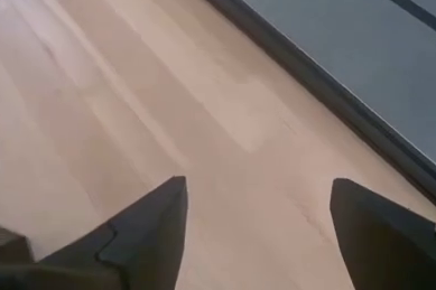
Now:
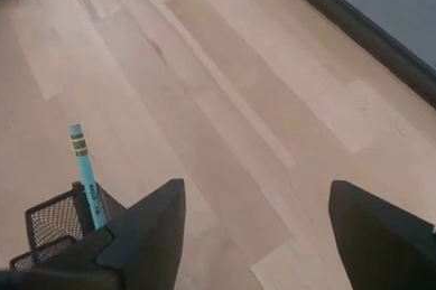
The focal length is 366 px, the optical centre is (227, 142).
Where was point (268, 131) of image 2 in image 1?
[162, 132]
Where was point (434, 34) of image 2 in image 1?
[350, 29]
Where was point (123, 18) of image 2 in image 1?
[10, 16]
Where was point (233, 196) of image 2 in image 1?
[125, 202]
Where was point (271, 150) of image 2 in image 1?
[165, 152]
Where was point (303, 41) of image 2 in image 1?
[199, 40]
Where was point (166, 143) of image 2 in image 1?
[55, 150]
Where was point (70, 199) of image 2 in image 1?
out of view
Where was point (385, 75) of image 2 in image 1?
[277, 72]
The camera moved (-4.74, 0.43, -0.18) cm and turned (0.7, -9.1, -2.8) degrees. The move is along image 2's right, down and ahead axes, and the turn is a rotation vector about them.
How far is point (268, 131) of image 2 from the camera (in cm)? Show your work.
Same point in image 1: (162, 132)
Lens distortion: small
Without the rotation = (162, 132) rotated by (-0.7, 9.1, 2.8) degrees = (221, 135)
Disparity in x = 221 - 268 = -47 px
Pixels from centre = 221 - 227 = -6 px
Depth = (focal length · move right - pixels from centre · move ahead) / disparity = (366 · (-4.74) - (-6) · (-0.18)) / (-47) = (-1734.84 - 1.08) / (-47) = -1735.92 / (-47) = 36.9 cm
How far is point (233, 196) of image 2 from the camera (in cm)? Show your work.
Same point in image 1: (125, 202)
Lens distortion: small
Without the rotation = (125, 202) rotated by (-0.7, 9.1, 2.8) degrees = (183, 201)
Disparity in x = 183 - 233 = -50 px
Pixels from centre = 183 - 227 = -44 px
Depth = (focal length · move right - pixels from centre · move ahead) / disparity = (366 · (-4.74) - (-44) · (-0.18)) / (-50) = (-1734.84 - 7.92) / (-50) = -1742.76 / (-50) = 34.9 cm
